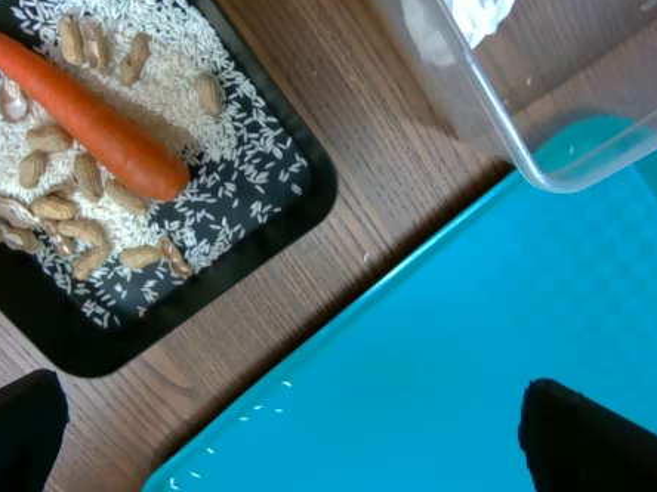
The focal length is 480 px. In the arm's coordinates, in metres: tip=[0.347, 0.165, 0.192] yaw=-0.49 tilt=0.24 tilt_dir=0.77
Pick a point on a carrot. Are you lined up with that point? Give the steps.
Carrot: at (150, 169)
Where the gripper would land: (268, 209)
Offset right in the picture ≈ -0.062 m
Offset up in the picture ≈ 0.026 m
Picture right, in the arm's axes = (cos(yaw), sin(yaw)) = (cos(-0.49), sin(-0.49)) = (0.882, -0.471)
Picture up, in the arm's axes = (-sin(yaw), cos(yaw)) = (0.471, 0.882)
Move = offset right × picture right + offset up × picture up = -0.062 × (0.882, -0.471) + 0.026 × (0.471, 0.882) = (-0.042, 0.052) m
Target = tip + move = (0.347, 0.165) + (-0.042, 0.052) = (0.305, 0.217) m
Length of the move = √((-0.042)² + 0.052²) = 0.067 m
Lined up (within 0.02 m)? 0.067 ≥ 0.02, so no
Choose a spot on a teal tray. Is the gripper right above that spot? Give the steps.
Teal tray: at (591, 290)
Where the gripper would land: (268, 209)
Offset right in the picture ≈ 0.209 m
Offset up in the picture ≈ -0.054 m
Picture right, in the arm's axes = (cos(yaw), sin(yaw)) = (cos(-0.49), sin(-0.49)) = (0.882, -0.471)
Picture up, in the arm's axes = (-sin(yaw), cos(yaw)) = (0.471, 0.882)
Move = offset right × picture right + offset up × picture up = 0.209 × (0.882, -0.471) + (-0.054) × (0.471, 0.882) = (0.159, -0.146) m
Target = tip + move = (0.347, 0.165) + (0.159, -0.146) = (0.506, 0.019) m
Length of the move = √(0.159² + (-0.146)²) = 0.216 m
Lined up (within 0.02 m)? 0.216 ≥ 0.02, so no
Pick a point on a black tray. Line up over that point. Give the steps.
Black tray: at (83, 349)
Where the gripper would land: (268, 209)
Offset right in the picture ≈ -0.109 m
Offset up in the picture ≈ -0.082 m
Picture right, in the arm's axes = (cos(yaw), sin(yaw)) = (cos(-0.49), sin(-0.49)) = (0.882, -0.471)
Picture up, in the arm's axes = (-sin(yaw), cos(yaw)) = (0.471, 0.882)
Move = offset right × picture right + offset up × picture up = -0.109 × (0.882, -0.471) + (-0.082) × (0.471, 0.882) = (-0.135, -0.021) m
Target = tip + move = (0.347, 0.165) + (-0.135, -0.021) = (0.212, 0.144) m
Length of the move = √((-0.135)² + (-0.021)²) = 0.137 m
Lined up before the move (within 0.02 m)? 0.137 ≥ 0.02, so no
